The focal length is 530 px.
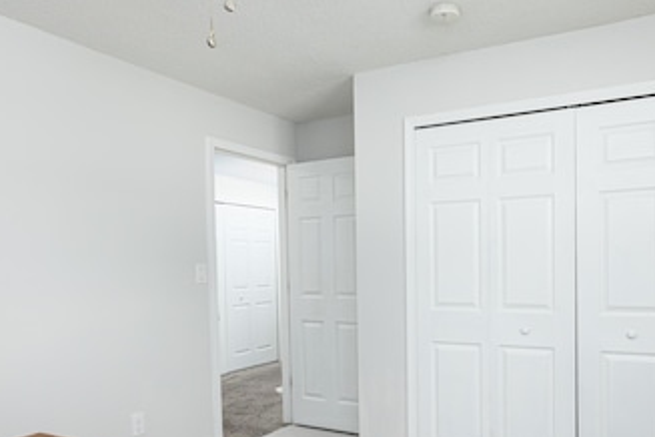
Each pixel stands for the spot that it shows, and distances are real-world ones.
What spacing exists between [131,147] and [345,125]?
1.61 m

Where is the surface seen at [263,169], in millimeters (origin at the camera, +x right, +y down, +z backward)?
(-722, -559, -6746)

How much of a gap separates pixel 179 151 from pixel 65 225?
0.86m

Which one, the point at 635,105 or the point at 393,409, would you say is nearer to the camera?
the point at 635,105

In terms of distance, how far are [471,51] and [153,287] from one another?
2237 mm

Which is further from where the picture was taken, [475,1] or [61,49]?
[61,49]

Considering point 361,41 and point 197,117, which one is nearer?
point 361,41

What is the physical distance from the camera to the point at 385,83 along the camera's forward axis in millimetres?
3132

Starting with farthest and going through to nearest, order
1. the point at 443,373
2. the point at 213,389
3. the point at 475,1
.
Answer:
the point at 213,389 > the point at 443,373 > the point at 475,1

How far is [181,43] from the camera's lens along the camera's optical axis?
2940 mm

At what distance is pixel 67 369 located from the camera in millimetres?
2788

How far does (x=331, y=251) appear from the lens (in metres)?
4.06

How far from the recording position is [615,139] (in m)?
2.39

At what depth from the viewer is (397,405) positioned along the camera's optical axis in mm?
2933

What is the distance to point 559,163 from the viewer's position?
2.53 m

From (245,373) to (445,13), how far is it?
5062 millimetres

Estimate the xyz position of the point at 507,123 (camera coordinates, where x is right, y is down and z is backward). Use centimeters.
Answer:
(95, -49, -271)

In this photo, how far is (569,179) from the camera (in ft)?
8.19

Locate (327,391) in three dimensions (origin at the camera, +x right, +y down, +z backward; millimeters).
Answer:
(16, 1352, -3994)

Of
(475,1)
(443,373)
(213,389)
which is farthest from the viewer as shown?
(213,389)

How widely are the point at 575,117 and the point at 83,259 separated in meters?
2.60

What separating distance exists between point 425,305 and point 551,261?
74 centimetres

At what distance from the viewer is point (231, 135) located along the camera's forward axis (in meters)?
3.84
